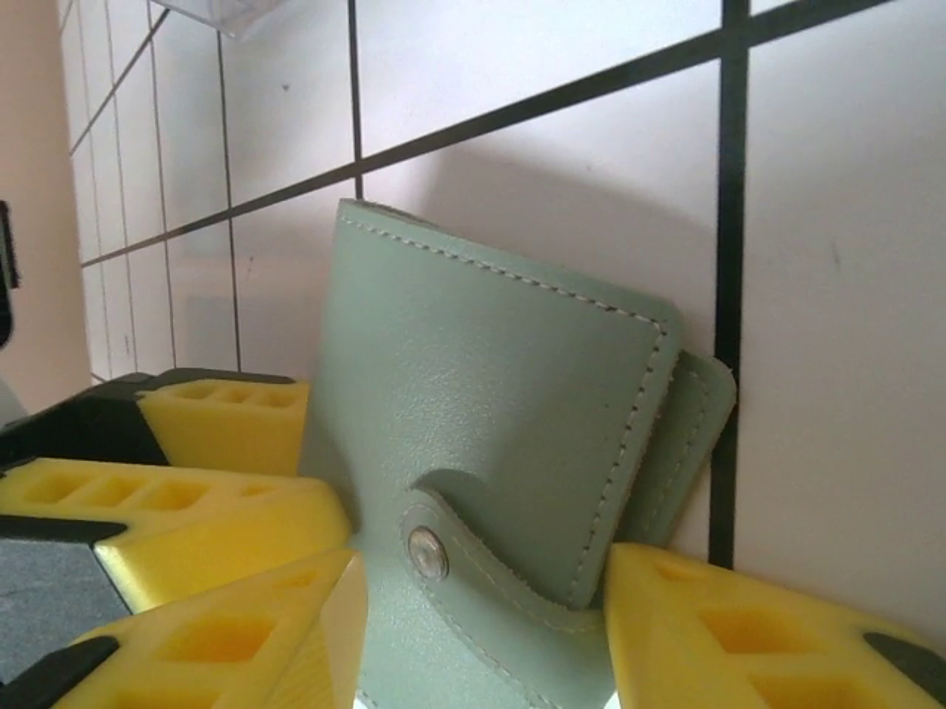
tool tip to the green leather @ x=488, y=399 along axis: 0.5 inches
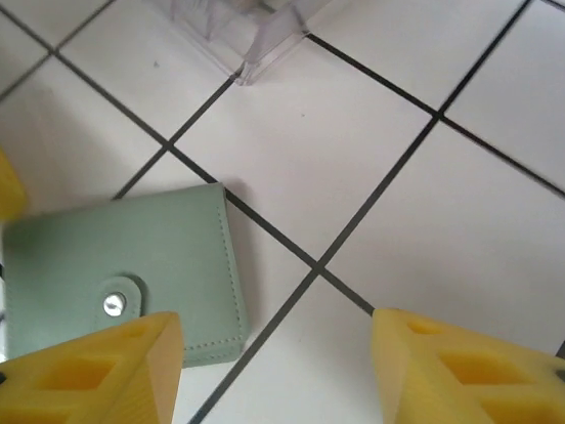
tool tip to the green leather @ x=158, y=249 along axis: 3.3 inches
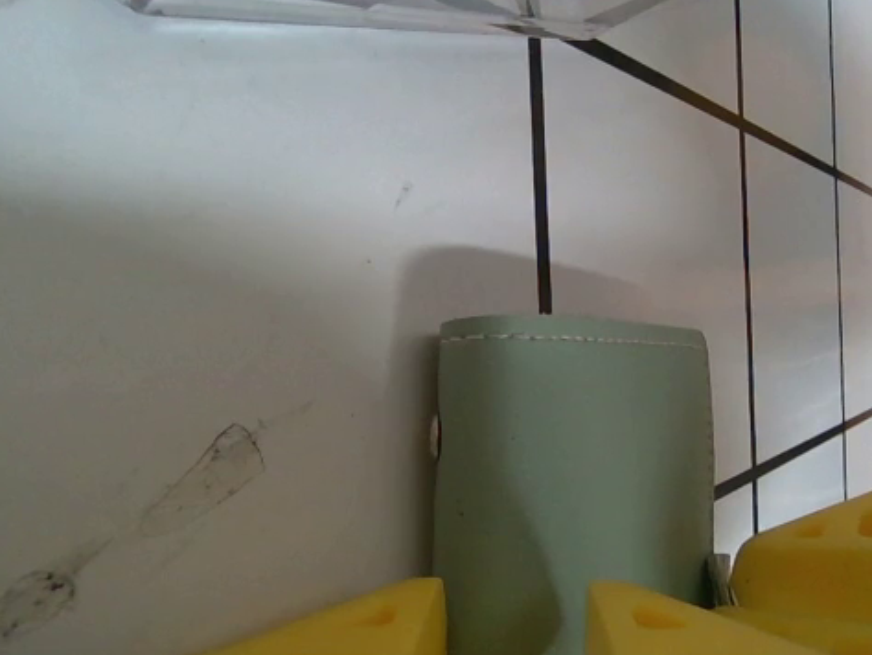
tool tip to the green leather @ x=574, y=464 along axis: 0.5 inches
